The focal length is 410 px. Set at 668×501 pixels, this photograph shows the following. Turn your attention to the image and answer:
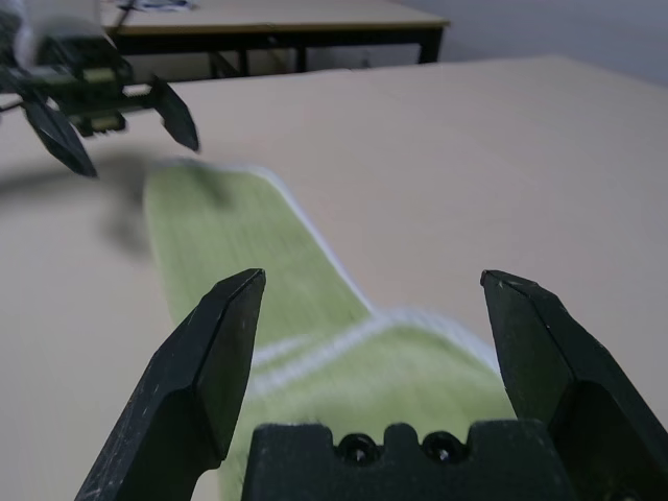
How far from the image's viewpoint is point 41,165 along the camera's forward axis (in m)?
0.397

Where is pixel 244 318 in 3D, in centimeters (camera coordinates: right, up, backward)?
(-2.2, -1.8, -11.0)

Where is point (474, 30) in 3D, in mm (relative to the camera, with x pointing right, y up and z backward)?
(515, 781, -1457)

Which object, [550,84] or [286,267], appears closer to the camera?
[286,267]

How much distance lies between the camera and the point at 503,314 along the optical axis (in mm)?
109

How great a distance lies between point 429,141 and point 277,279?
351mm

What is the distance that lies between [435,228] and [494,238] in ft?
0.179

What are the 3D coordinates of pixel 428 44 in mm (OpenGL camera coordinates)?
(342, 712, -1417)

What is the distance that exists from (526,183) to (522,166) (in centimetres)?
4.6

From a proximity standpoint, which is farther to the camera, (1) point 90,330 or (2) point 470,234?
(2) point 470,234

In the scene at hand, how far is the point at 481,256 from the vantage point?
35.5cm

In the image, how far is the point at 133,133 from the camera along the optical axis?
47.2cm

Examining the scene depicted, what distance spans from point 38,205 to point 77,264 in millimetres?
96

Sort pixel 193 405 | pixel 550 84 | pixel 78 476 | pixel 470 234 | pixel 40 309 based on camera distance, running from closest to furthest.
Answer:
pixel 193 405 → pixel 78 476 → pixel 40 309 → pixel 470 234 → pixel 550 84

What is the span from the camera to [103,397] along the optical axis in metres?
0.218

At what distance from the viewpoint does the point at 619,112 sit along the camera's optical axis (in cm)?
77.4

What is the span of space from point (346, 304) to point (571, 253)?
233mm

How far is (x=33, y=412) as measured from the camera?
20.8 cm

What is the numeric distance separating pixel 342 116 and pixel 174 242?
36.1 cm

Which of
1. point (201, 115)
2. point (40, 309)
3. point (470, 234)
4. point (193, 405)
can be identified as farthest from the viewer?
point (201, 115)

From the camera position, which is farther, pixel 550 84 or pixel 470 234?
pixel 550 84

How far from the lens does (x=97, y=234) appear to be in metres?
0.323

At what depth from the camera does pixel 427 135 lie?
566 mm
